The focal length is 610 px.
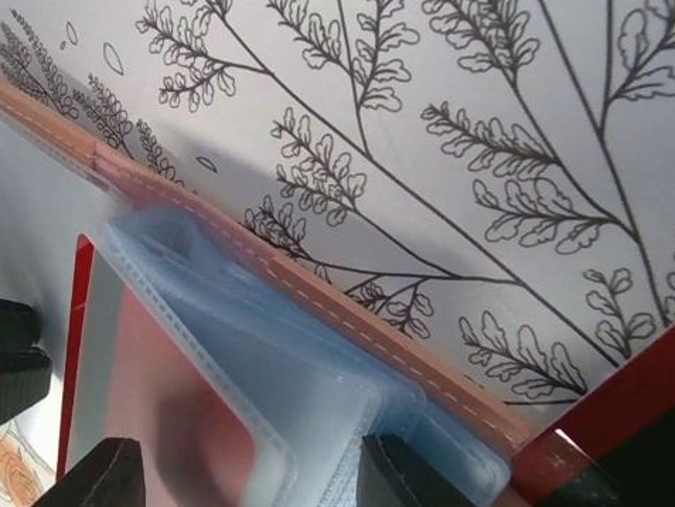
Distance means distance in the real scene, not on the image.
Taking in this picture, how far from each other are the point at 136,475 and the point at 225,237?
4.1cm

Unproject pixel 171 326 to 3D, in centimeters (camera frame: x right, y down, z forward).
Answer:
(-2.7, 1.2, 9.7)

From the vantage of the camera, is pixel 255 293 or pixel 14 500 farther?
pixel 14 500

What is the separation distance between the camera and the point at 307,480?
0.095 m

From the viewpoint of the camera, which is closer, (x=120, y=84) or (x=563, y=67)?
(x=563, y=67)

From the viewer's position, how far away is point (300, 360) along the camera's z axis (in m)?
0.089

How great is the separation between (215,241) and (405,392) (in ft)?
0.135

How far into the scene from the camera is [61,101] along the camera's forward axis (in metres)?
0.123

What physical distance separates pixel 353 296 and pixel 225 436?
0.103 feet

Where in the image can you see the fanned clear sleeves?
(310, 373)

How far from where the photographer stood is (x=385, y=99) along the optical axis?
3.37 inches

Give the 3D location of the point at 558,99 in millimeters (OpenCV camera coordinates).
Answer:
(25, -18, 75)

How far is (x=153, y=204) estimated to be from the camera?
11.0cm

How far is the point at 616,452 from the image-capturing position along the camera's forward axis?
8.1 centimetres

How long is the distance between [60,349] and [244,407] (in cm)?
7.3

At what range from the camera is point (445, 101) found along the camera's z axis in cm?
8.2

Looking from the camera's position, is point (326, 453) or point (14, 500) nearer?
point (326, 453)

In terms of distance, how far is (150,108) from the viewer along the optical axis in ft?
0.358
